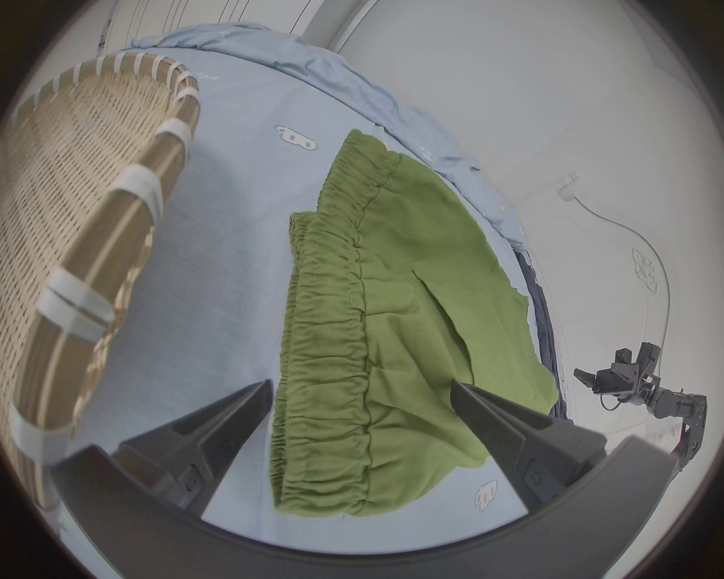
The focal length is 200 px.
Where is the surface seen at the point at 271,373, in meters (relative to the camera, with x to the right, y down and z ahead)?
(-0.043, 0.040, 0.084)

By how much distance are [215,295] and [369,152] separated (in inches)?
4.36

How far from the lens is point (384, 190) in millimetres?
109

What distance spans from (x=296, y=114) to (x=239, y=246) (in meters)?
0.236

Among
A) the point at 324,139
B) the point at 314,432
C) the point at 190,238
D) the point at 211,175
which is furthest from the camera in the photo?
the point at 324,139

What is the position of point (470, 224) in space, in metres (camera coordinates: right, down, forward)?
(0.096, -0.058, 0.154)

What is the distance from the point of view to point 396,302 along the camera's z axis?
0.316ft

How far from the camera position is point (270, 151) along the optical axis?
0.146m

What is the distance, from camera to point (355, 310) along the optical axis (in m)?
0.086

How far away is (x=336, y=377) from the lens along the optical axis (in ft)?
0.237

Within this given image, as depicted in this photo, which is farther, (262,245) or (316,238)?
(262,245)

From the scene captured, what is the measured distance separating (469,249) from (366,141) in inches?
5.61

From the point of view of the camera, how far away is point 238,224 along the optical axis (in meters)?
0.103

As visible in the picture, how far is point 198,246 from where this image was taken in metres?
0.085

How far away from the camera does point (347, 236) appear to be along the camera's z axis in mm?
100

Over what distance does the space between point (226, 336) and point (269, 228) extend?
0.232 feet

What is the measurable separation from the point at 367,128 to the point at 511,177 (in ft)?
5.105

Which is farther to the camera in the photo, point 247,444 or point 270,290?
point 270,290

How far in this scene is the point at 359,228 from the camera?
11.4 cm

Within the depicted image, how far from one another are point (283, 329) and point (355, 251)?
55mm

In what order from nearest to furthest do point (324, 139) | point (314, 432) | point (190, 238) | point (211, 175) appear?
point (314, 432) → point (190, 238) → point (211, 175) → point (324, 139)

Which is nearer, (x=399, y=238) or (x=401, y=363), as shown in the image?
(x=401, y=363)

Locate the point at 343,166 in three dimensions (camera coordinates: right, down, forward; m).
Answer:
(-0.010, -0.065, 0.093)
